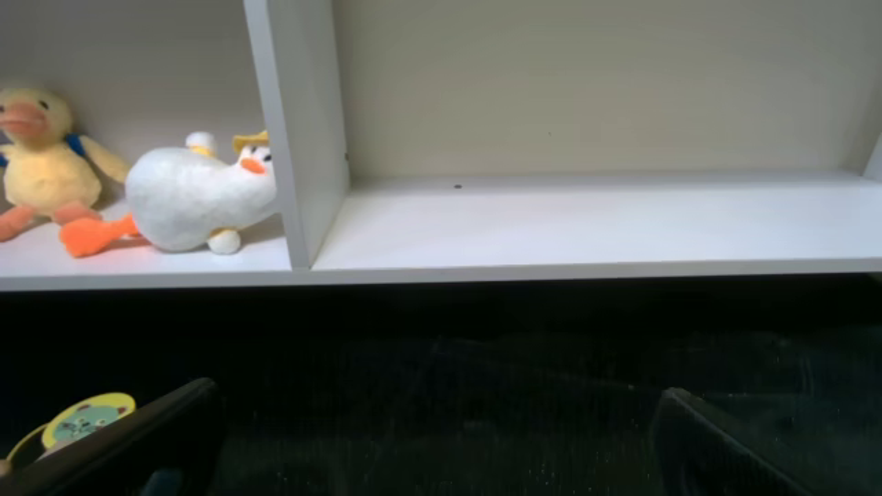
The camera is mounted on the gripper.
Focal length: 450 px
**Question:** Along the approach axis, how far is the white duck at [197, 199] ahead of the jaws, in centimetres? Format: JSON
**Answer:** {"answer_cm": 22.2}

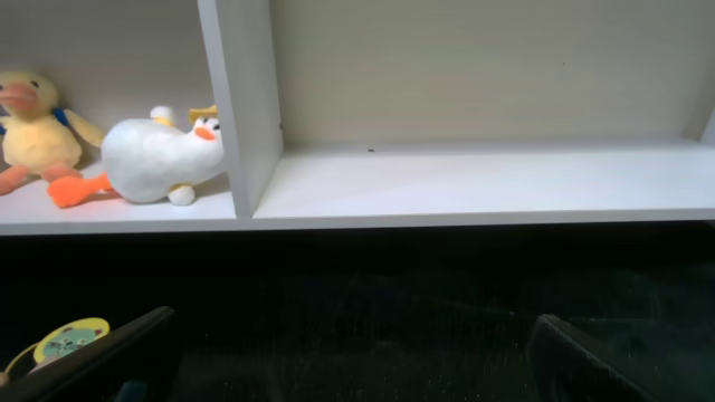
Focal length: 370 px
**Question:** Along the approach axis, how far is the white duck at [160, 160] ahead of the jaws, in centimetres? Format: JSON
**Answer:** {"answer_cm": 22.2}

